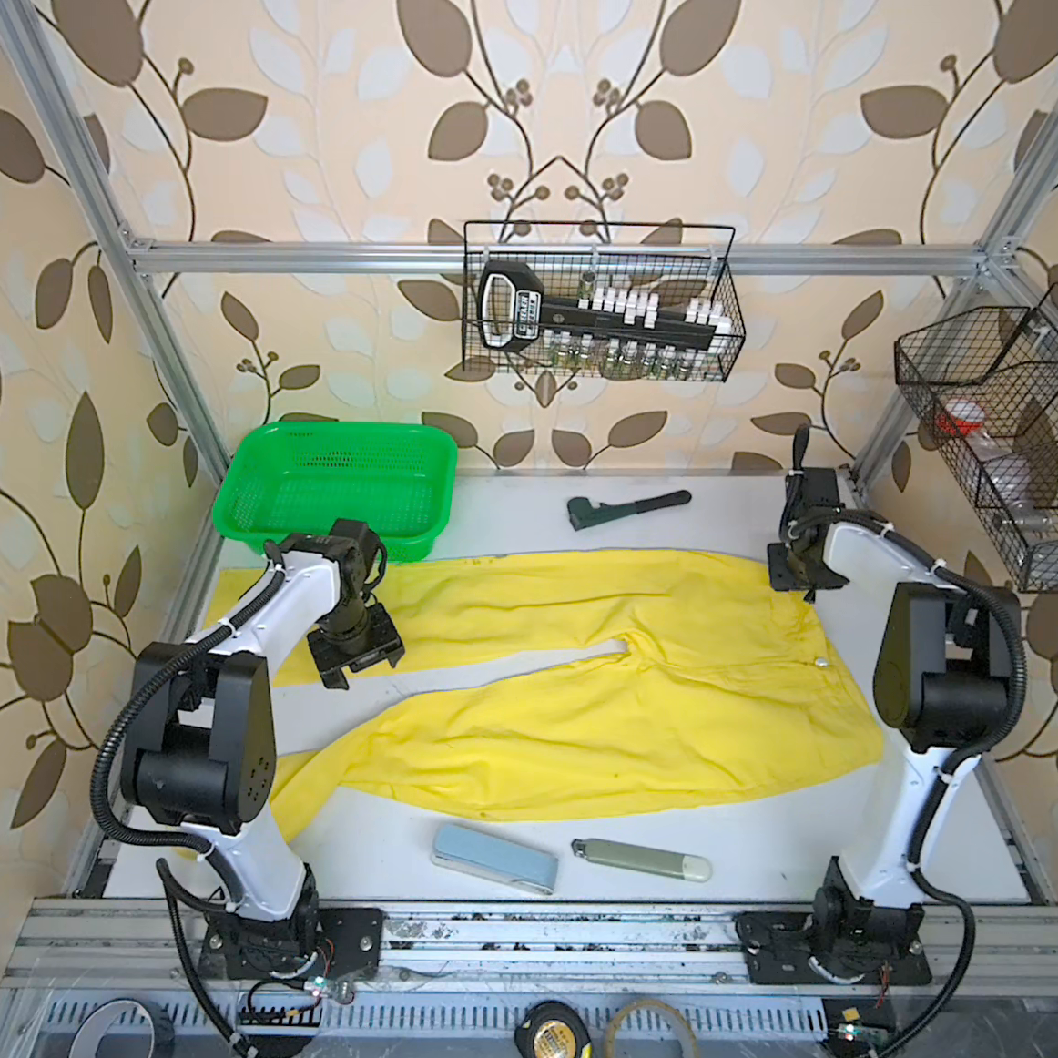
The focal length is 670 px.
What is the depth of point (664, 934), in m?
0.77
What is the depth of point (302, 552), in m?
0.67
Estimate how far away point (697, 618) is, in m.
1.03
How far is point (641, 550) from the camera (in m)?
1.10
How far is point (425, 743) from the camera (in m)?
0.91
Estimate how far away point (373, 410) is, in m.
1.16
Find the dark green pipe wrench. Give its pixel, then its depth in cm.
(582, 513), 116.0 cm
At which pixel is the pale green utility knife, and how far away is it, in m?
(695, 868), 0.799 m
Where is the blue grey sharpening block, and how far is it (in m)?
(460, 845), 0.784 m
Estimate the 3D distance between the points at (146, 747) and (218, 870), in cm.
13.8
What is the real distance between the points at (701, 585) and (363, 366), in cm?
65.1
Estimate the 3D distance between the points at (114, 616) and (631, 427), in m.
0.87
